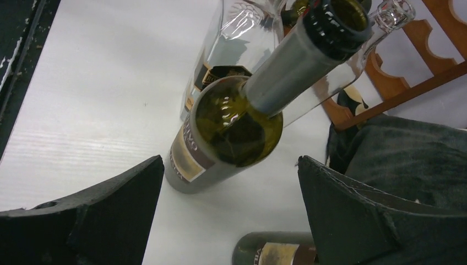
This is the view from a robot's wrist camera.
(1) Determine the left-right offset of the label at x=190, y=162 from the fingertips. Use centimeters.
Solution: 3.6 centimeters to the left
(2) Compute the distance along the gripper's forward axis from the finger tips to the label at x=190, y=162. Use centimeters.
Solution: around 3.2 centimeters
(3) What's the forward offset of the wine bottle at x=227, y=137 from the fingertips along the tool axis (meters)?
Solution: around 0.021 meters
